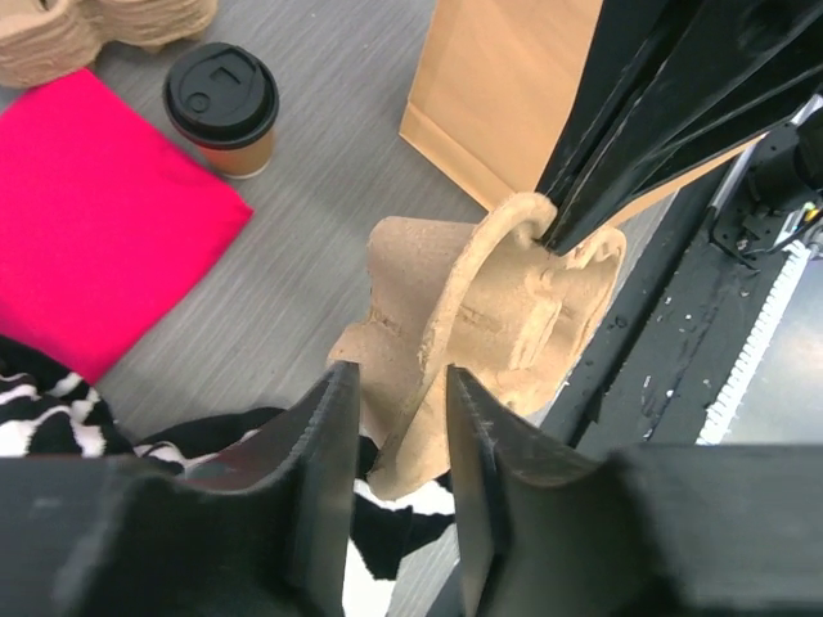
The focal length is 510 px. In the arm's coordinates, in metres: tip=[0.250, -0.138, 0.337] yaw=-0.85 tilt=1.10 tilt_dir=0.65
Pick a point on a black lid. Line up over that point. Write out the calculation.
Black lid: at (221, 99)
Going straight down, the gripper lands at: (401, 373)
Error right in the image ≈ -0.114 m
Error up in the image ≈ 0.231 m
Image right, in the arm's axes = (cos(yaw), sin(yaw)) = (cos(-0.85), sin(-0.85)) = (0.660, -0.751)
Image up, in the arm's axes = (-sin(yaw), cos(yaw)) = (0.751, 0.660)
Move = error right · image right + error up · image up = -0.114 · (0.660, -0.751) + 0.231 · (0.751, 0.660) = (0.098, 0.238) m
Goal = tip + move = (0.250, -0.138) + (0.098, 0.238) = (0.348, 0.100) m
Length of the move = √(0.098² + 0.238²) = 0.257 m
Lined up before moving (within 0.02 m)? 0.257 ≥ 0.02, so no
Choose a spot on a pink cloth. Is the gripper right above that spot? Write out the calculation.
Pink cloth: at (116, 221)
Going straight down, the gripper lands at: (401, 373)
Error right in the image ≈ -0.214 m
Error up in the image ≈ 0.157 m
Image right, in the arm's axes = (cos(yaw), sin(yaw)) = (cos(-0.85), sin(-0.85)) = (0.660, -0.751)
Image up, in the arm's axes = (-sin(yaw), cos(yaw)) = (0.751, 0.660)
Move = error right · image right + error up · image up = -0.214 · (0.660, -0.751) + 0.157 · (0.751, 0.660) = (-0.023, 0.264) m
Goal = tip + move = (0.250, -0.138) + (-0.023, 0.264) = (0.227, 0.126) m
Length of the move = √((-0.023)² + 0.264²) = 0.265 m
Lined up (within 0.02 m)? 0.265 ≥ 0.02, so no
